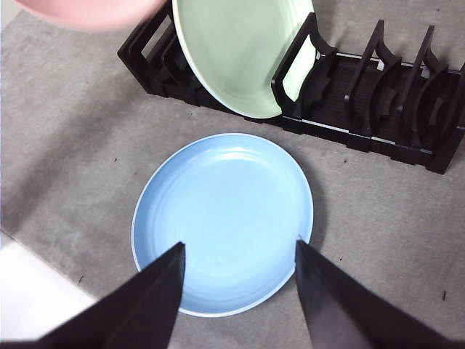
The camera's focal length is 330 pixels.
Mirror this picture across its horizontal midline: is the rack located at (378, 95) now left or right of centre? Answer in JSON.
=> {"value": "right"}
Which way should the camera pan to push the rack located at (378, 95) out of the frame as quickly as possible: left or right? Answer in JSON.
=> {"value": "left"}
